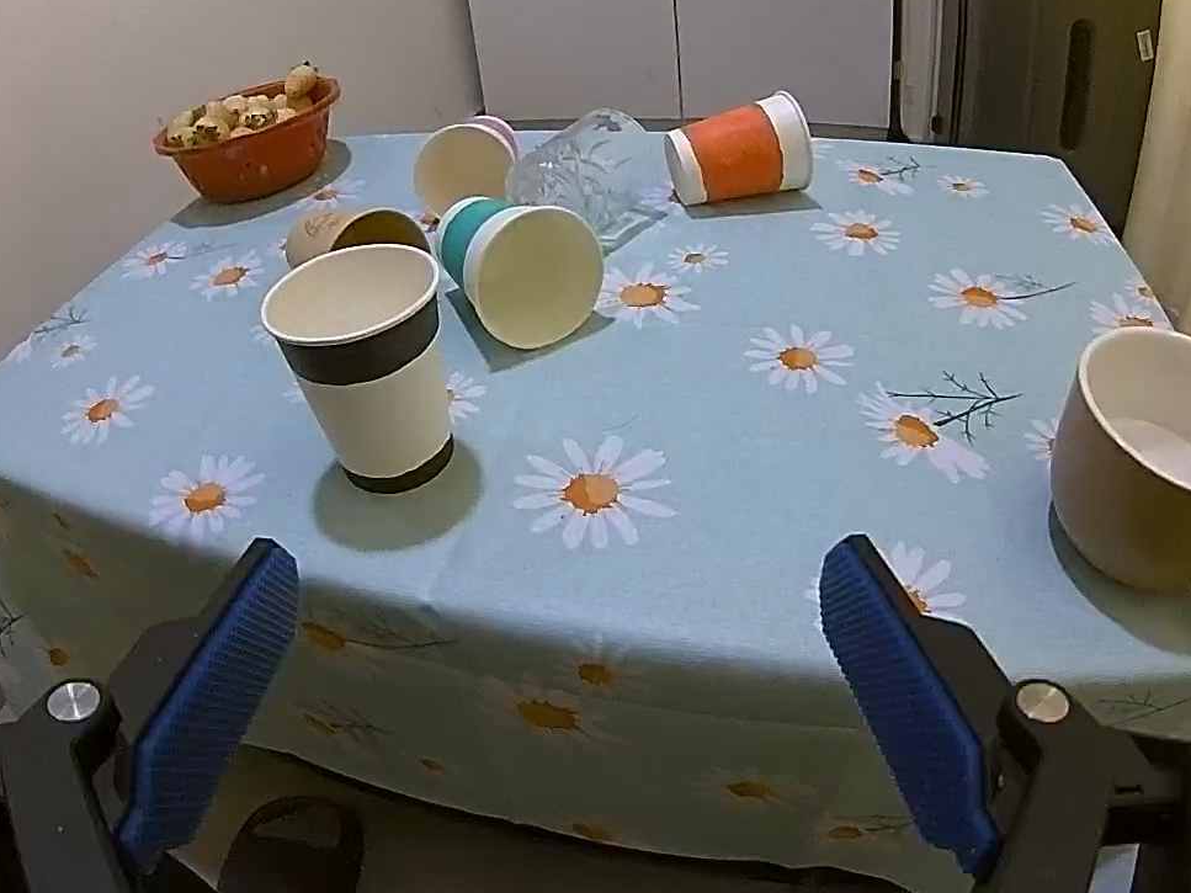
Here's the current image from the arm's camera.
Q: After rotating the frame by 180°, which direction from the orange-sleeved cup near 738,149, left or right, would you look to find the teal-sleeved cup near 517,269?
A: Right.
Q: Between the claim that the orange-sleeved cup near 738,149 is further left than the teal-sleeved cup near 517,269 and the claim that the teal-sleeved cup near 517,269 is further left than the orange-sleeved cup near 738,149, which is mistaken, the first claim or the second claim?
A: The first claim.
